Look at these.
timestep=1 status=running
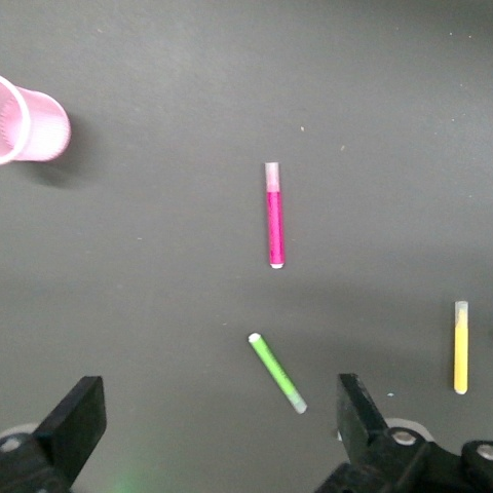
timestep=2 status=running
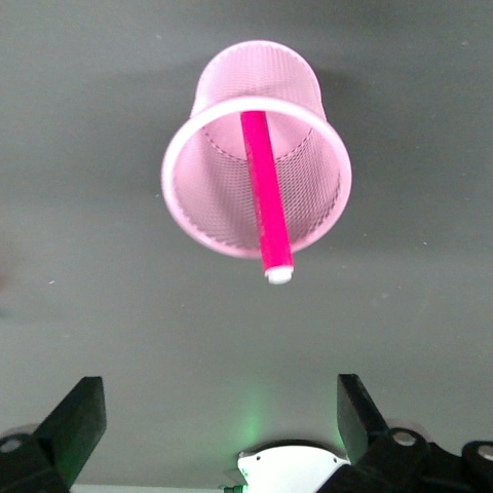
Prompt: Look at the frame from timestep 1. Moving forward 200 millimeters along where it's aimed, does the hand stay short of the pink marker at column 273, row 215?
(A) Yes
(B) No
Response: A

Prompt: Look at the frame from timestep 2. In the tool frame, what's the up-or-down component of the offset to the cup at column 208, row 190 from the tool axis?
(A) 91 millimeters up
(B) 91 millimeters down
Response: A

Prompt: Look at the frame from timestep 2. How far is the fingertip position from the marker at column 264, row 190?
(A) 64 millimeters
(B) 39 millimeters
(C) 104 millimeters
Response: C

